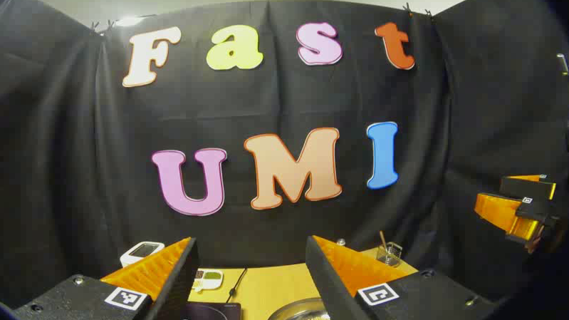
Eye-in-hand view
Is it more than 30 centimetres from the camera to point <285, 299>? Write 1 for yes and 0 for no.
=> 1
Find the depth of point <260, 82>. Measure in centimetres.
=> It's about 77.4 centimetres away.
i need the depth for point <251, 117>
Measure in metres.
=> Roughly 0.780 metres.
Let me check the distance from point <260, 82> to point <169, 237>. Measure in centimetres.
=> Straight line: 78.7 centimetres.
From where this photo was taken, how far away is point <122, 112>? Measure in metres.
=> 0.724 metres or so.
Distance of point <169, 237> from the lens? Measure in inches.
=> Looks like 31.5 inches.
